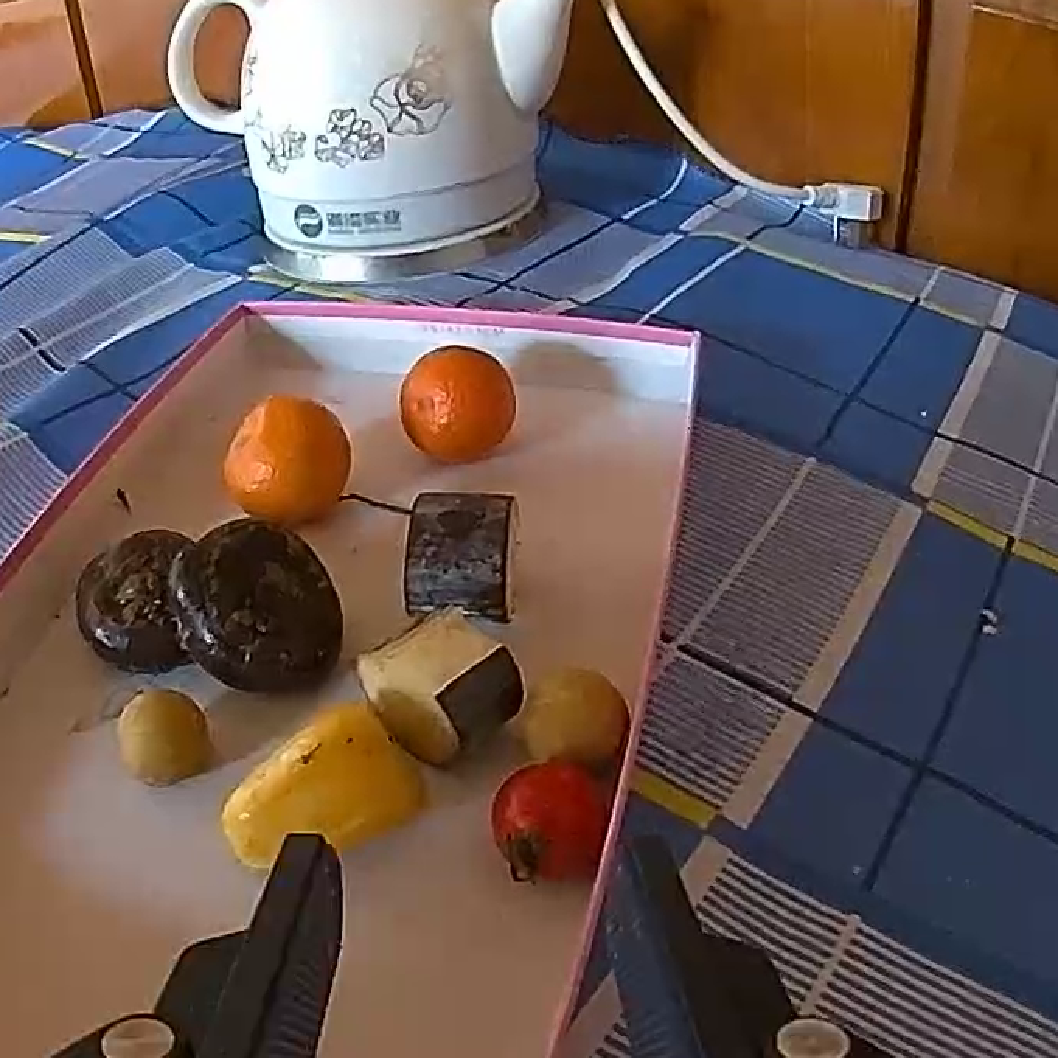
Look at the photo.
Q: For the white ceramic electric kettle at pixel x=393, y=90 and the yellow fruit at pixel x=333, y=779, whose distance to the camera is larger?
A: The white ceramic electric kettle
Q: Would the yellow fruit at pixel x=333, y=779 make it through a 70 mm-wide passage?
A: Yep
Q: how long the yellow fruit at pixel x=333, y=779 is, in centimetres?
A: 4.5 cm
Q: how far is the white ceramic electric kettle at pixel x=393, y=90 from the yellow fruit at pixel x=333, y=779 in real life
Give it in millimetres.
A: 323 mm
